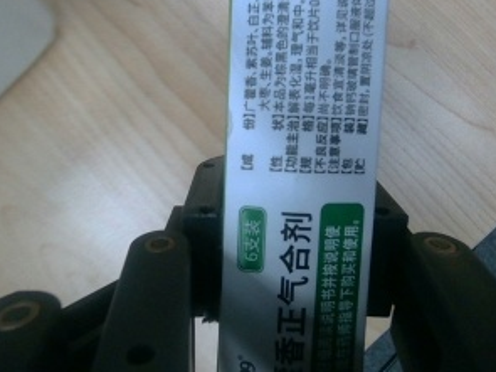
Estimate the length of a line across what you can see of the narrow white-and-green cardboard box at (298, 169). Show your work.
Physical size ≈ 2.9 cm
Edges: (225, 167), (375, 172)
Apparent size = √((375 - 225)² + (172 - 167)²) = 150 px
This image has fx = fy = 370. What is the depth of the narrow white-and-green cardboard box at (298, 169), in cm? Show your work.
Depth = focal length × physical size / apparent size = 370 × 2.9 / 150 = 7.2 cm
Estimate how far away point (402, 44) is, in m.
0.201
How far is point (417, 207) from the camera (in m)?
0.206
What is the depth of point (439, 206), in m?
0.206
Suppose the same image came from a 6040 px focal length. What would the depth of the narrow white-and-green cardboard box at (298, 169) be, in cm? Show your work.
Depth = focal length × physical size / apparent size = 6040 × 2.9 / 150 = 116.8 cm
